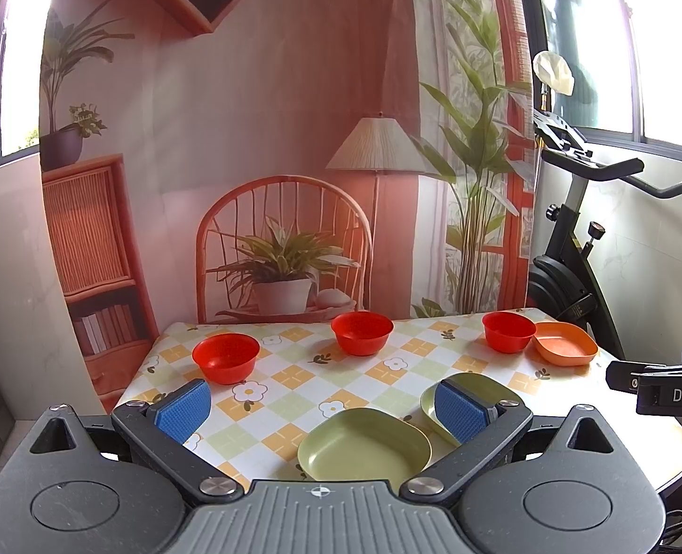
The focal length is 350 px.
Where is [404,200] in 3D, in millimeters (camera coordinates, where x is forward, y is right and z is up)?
(829, 155, 185)

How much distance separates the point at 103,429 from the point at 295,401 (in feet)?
1.553

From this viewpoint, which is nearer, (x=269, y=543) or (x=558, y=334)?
(x=269, y=543)

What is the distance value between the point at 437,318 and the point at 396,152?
15.76 inches

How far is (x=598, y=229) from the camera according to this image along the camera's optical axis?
80.0cm

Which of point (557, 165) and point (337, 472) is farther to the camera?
point (557, 165)

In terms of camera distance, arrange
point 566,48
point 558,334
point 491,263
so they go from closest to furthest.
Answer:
point 558,334 < point 491,263 < point 566,48

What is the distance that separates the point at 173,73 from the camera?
1.890 ft

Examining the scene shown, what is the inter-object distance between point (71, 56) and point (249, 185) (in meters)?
0.538

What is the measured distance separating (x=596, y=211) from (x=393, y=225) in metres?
0.857

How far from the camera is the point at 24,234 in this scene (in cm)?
83.1

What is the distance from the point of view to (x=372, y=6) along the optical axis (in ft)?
2.088

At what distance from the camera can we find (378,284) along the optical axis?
90.2cm

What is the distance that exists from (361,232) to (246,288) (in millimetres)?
307

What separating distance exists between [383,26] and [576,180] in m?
0.693

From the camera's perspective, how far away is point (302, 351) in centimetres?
66.9

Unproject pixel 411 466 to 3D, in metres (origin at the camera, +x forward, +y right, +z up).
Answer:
(0.390, 0.092, -0.237)

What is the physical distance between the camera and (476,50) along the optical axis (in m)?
0.740

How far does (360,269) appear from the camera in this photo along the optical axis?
2.868ft

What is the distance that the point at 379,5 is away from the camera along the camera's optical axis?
0.640m

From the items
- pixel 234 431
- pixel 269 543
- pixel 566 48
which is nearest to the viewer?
pixel 269 543

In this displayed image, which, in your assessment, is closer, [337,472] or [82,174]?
[337,472]

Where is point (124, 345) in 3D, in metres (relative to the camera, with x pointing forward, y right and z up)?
(0.757, -0.548, -0.168)
